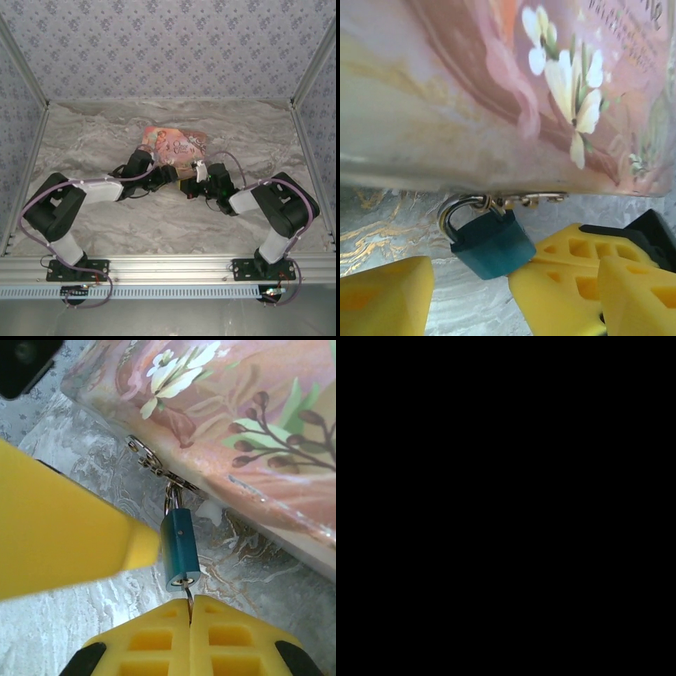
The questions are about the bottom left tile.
Query: Where along the depth axis is the surface at (x=54, y=431), counting from the camera? Answer in a sentence.
Result: From the lens, the surface at (x=54, y=431) is about 448 millimeters away.
Query: What's the z-distance of the surface at (x=103, y=647) from the camera? Answer in a sentence.
Result: In this image, the depth of the surface at (x=103, y=647) is roughly 64 millimeters.
Query: Estimate the real-world distance between the surface at (x=54, y=431) and the surface at (x=48, y=424). Answer in a sentence.
Result: Measured point to point, the surface at (x=54, y=431) and the surface at (x=48, y=424) are 61 millimeters apart.
Query: In this picture, how far from the camera is the surface at (x=225, y=618)? Answer in a sentence.
Result: The distance from the camera to the surface at (x=225, y=618) is 73 millimeters.
Query: I'd like the distance from the camera to the surface at (x=14, y=395). Answer in a sentence.
Result: The photo places the surface at (x=14, y=395) at a depth of 131 millimeters.
